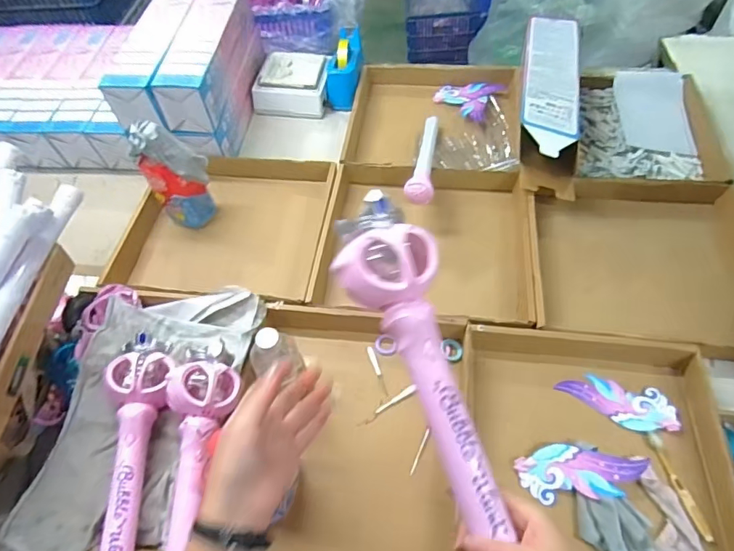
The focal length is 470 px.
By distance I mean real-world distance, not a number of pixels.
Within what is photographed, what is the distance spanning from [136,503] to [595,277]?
78.8cm

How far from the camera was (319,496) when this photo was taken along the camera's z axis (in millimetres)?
669

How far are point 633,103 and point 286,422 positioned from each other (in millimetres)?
1032

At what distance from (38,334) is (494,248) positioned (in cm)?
75.6

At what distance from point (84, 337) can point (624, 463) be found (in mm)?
812

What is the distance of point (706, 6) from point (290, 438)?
2.009m

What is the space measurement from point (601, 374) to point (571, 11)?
1495mm

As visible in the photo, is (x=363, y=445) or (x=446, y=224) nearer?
(x=363, y=445)

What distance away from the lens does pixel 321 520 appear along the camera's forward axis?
0.647m

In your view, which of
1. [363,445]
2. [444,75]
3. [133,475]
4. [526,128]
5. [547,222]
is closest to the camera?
[133,475]

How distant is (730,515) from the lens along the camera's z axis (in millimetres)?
601

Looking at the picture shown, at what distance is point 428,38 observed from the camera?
2.234 m

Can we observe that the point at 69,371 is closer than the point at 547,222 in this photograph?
Yes

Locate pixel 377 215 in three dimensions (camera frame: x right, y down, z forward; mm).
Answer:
(10, -57, 437)

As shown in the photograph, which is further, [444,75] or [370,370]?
[444,75]

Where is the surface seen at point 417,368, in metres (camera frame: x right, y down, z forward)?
(0.046, 0.083, 0.418)

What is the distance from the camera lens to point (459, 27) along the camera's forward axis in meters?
2.191

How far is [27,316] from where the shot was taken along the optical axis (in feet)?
2.026

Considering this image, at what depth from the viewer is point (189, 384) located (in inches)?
25.21

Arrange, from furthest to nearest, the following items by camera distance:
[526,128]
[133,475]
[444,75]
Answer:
[444,75], [526,128], [133,475]

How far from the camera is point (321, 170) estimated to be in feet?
3.112

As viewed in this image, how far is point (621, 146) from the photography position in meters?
0.979

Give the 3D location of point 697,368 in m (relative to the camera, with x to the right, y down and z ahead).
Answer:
(0.495, 0.139, 0.691)
